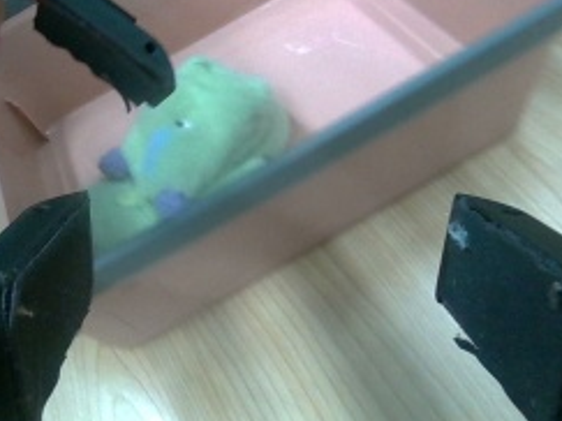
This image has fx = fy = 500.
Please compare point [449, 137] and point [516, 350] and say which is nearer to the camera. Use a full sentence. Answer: Of point [449, 137] and point [516, 350], the shallower in depth is point [516, 350].
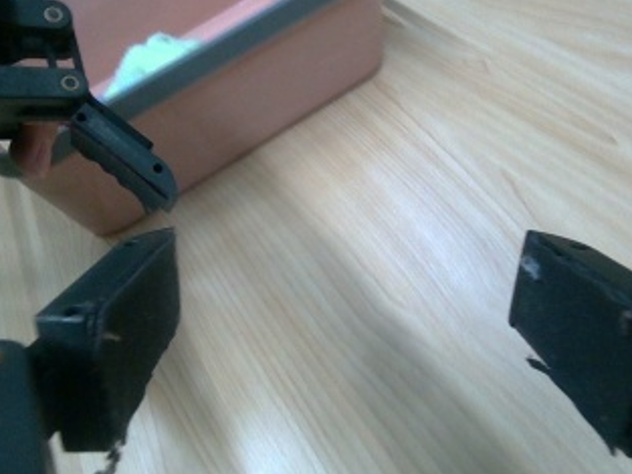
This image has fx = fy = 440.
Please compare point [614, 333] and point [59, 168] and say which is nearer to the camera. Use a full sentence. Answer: Of point [614, 333] and point [59, 168], the shallower in depth is point [614, 333].
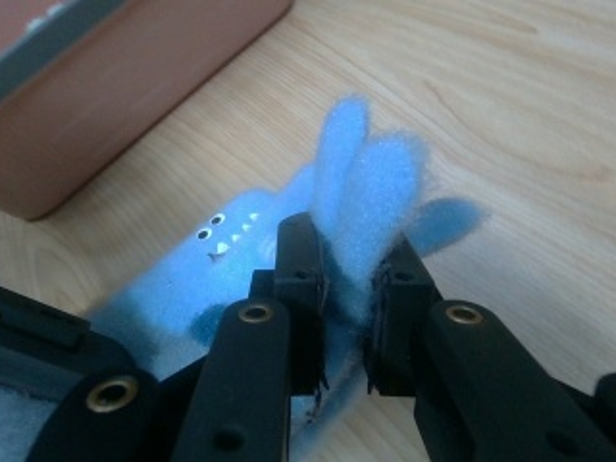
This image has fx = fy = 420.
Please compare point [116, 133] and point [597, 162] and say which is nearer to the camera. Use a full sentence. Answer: Of point [116, 133] and point [597, 162], the shallower in depth is point [597, 162].
